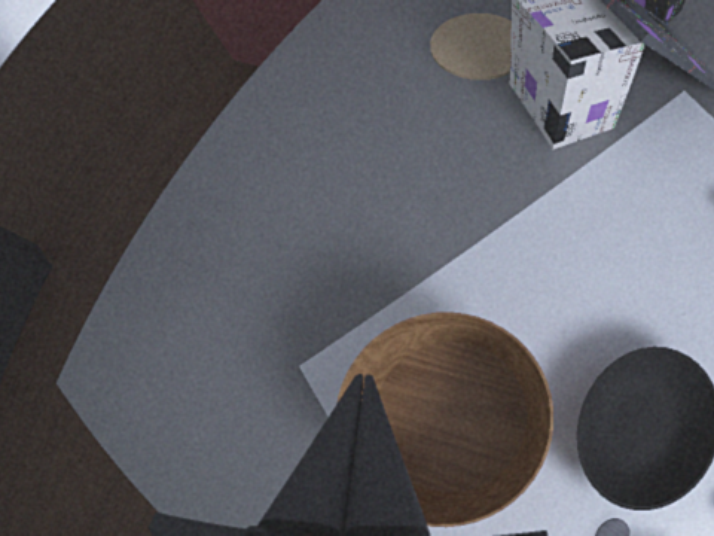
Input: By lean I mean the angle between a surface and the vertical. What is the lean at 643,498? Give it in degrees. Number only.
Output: 34
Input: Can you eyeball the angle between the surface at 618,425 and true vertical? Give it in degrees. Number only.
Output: 90
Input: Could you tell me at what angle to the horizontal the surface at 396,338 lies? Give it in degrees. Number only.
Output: 88
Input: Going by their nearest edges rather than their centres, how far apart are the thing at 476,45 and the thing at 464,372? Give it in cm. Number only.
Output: 24
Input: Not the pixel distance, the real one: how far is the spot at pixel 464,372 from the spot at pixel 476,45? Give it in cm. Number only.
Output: 30
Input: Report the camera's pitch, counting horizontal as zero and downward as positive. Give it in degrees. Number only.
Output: 66
